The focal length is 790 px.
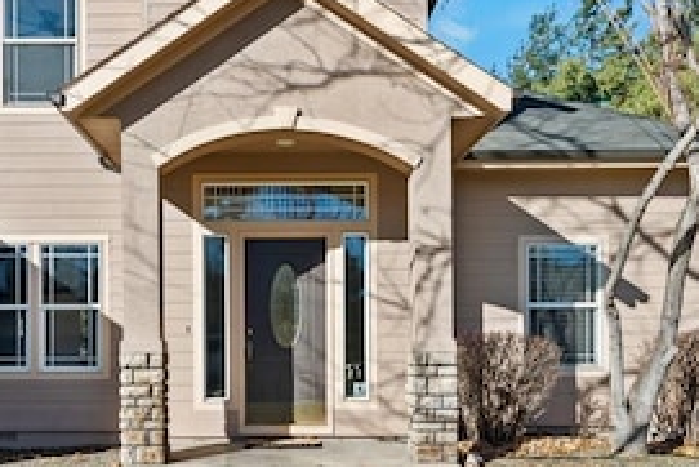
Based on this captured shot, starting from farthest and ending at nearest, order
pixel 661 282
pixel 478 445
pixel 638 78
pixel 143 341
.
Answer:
pixel 638 78 > pixel 661 282 > pixel 478 445 > pixel 143 341

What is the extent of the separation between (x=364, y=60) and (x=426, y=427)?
361cm

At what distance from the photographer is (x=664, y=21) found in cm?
980

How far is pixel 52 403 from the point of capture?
31.9 feet

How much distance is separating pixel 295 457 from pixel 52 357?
3.81m

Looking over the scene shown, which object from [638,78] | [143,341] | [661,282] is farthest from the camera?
[638,78]

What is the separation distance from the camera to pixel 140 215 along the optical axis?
7648mm

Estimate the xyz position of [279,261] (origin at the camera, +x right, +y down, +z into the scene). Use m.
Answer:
(-0.87, 0.37, 9.67)

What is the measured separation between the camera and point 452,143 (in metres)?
8.65

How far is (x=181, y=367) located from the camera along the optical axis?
9353mm

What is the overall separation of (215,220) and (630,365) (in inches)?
221

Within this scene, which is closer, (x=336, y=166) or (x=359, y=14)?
(x=359, y=14)

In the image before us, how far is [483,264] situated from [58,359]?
225 inches

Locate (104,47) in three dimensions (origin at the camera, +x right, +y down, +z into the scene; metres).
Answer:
(-3.23, -2.39, 10.50)

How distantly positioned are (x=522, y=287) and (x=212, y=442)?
15.0ft

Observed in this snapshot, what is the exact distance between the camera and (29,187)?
10.1 m

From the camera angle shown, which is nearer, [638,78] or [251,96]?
[251,96]

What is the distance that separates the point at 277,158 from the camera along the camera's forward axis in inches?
380

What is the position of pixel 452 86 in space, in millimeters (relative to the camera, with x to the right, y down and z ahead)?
(950, -1363, 7930)

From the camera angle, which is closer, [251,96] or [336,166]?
[251,96]

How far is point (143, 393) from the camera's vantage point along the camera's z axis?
7.46m

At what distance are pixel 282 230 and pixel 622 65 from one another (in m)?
27.2

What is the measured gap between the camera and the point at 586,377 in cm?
1061
